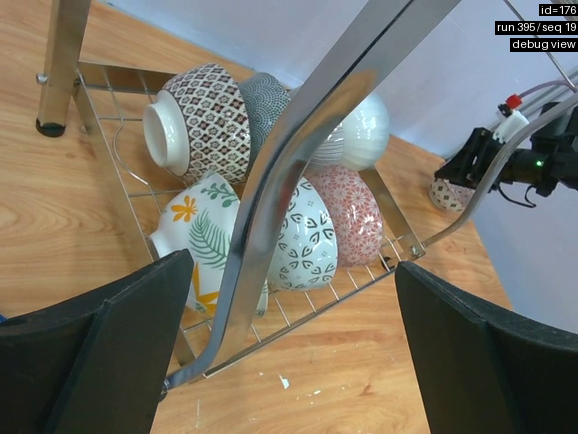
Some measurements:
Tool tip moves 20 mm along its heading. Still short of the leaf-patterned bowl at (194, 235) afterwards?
Yes.

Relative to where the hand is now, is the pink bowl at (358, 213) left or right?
To bring the tool in line with the pink bowl at (358, 213), nudge it right.

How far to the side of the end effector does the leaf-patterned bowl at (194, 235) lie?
In the left-right direction, the leaf-patterned bowl at (194, 235) is displaced from the claw by 65 mm left.

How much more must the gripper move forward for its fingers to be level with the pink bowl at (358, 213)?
In the pointing direction, the distance still to close between the jaws and the pink bowl at (358, 213) is 140 mm.

